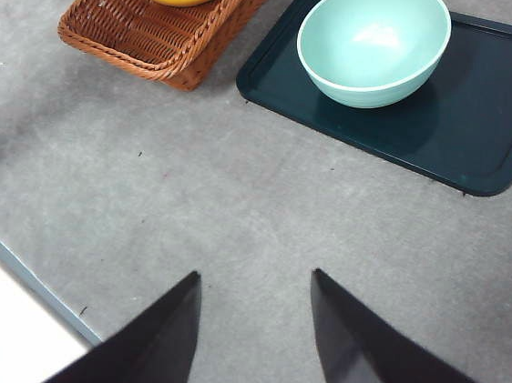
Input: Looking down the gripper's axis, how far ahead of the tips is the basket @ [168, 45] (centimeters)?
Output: 39.3 centimeters
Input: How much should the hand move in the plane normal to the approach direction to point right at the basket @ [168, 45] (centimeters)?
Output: Left: 9.7 centimeters / up: 5.2 centimeters
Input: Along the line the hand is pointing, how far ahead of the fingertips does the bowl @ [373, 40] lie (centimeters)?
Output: 30.5 centimeters
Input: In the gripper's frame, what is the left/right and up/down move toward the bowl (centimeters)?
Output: Right: 11.1 centimeters / up: 5.9 centimeters
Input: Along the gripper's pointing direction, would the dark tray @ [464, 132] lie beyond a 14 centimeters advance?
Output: Yes
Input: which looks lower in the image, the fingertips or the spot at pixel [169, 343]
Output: The spot at pixel [169, 343]
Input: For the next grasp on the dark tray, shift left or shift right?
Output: Right
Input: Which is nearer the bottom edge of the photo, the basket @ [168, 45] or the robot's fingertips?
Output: The robot's fingertips
